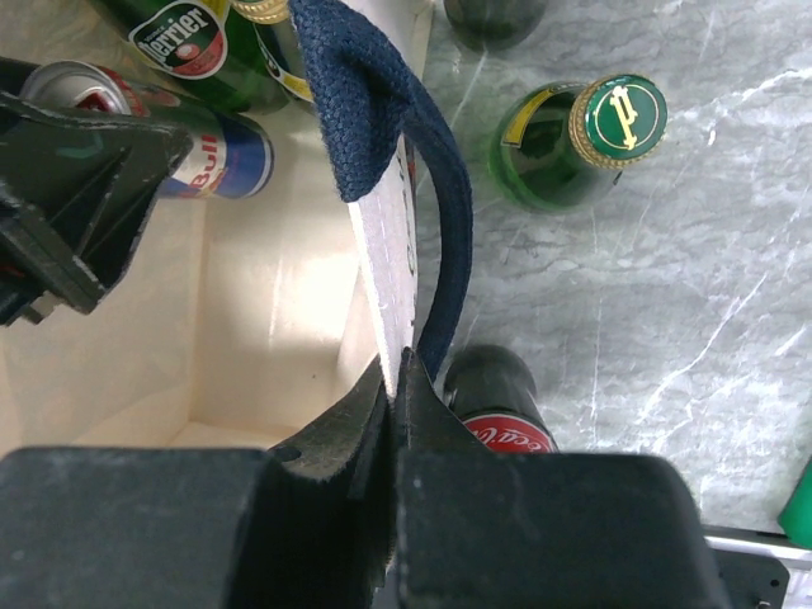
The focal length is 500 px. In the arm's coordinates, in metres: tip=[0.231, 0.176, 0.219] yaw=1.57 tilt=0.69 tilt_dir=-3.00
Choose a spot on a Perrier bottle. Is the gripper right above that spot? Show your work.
Perrier bottle: pixel (577, 141)
Going straight down, the gripper lands at: (446, 270)
Gap right in the image ≈ 0.054 m
Gap up in the image ≈ 0.066 m
Image right, in the arm's axes = (cos(yaw), sin(yaw)) = (cos(1.57), sin(1.57)) = (0.001, 1.000)
Image up, in the arm's axes = (-sin(yaw), cos(yaw)) = (-1.000, 0.001)
Move = gap right × image right + gap up × image up = 0.054 × (0.001, 1.000) + 0.066 × (-1.000, 0.001) = (-0.066, 0.054) m
Target = tip + move = (0.231, 0.176) + (-0.066, 0.054) = (0.165, 0.230) m
Distance to move = √((-0.066)² + 0.054²) = 0.085 m
Lined up (within 0.02 m)? 0.085 ≥ 0.02, so no
